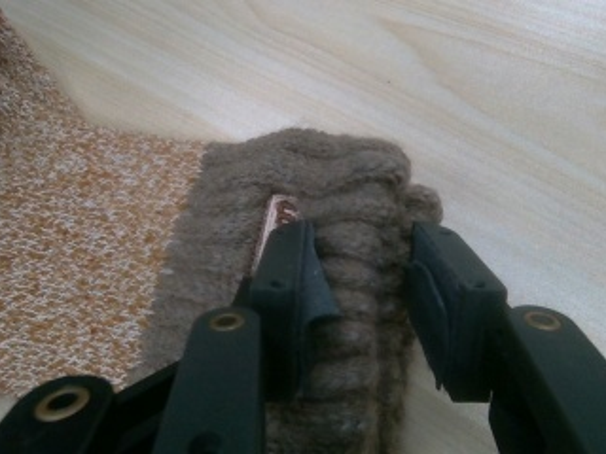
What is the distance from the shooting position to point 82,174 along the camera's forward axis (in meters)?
0.15

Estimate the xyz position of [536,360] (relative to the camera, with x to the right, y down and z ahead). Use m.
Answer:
(0.033, 0.019, 0.057)

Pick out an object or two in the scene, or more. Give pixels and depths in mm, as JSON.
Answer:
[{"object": "ribbed grey-brown cuff", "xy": [338, 235], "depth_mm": 91}]

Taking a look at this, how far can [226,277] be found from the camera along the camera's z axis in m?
0.10

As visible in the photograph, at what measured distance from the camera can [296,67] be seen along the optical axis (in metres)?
0.16

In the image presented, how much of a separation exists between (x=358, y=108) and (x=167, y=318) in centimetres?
9.5

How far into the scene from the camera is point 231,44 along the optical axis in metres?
0.17

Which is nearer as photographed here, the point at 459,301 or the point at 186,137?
the point at 459,301

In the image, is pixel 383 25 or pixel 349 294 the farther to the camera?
pixel 383 25

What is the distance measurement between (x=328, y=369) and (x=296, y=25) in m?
0.14

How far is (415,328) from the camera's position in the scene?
0.09 m

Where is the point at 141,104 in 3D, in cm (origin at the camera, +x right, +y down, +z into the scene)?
(-6.6, -5.0, 17.2)

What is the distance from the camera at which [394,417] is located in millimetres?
96

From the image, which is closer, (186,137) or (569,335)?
(569,335)

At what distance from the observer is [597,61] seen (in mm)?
133

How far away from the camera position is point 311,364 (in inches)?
3.11

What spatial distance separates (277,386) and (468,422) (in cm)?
6.8

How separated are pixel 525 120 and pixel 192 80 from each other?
5.00 inches
